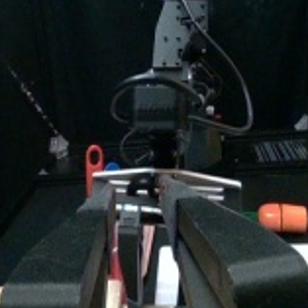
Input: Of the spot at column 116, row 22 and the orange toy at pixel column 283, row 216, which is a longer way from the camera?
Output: the spot at column 116, row 22
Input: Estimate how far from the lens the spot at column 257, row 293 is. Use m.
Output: The camera is 0.074 m from the spot at column 257, row 293.
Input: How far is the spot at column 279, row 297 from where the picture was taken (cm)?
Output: I'd say 7.5 cm.
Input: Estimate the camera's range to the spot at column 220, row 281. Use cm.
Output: 8.2 cm from the camera.
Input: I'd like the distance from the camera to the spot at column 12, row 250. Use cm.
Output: 57.4 cm, roughly.
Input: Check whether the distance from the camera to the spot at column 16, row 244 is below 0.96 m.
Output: yes
